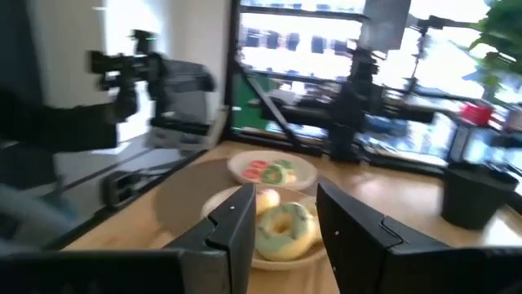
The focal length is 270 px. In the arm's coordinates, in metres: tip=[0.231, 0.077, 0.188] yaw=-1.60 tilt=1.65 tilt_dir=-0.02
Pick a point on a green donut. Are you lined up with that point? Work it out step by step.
Green donut: at (285, 224)
Going straight down, the gripper lands: below the image
Offset right in the image ≈ 0.031 m
Offset up in the image ≈ 0.216 m
Image right, in the arm's axes = (cos(yaw), sin(yaw)) = (cos(-1.60), sin(-1.60)) = (-0.029, -1.000)
Image up, in the arm's axes = (-sin(yaw), cos(yaw)) = (1.000, -0.029)
Move = offset right × image right + offset up × image up = 0.031 × (-0.029, -1.000) + 0.216 × (1.000, -0.029) = (0.215, -0.037) m
Goal = tip + move = (0.231, 0.077) + (0.215, -0.037) = (0.446, 0.040) m
Distance to move = √(0.215² + (-0.037)²) = 0.218 m
Lined up (within 0.02 m)? 0.218 ≥ 0.02, so no
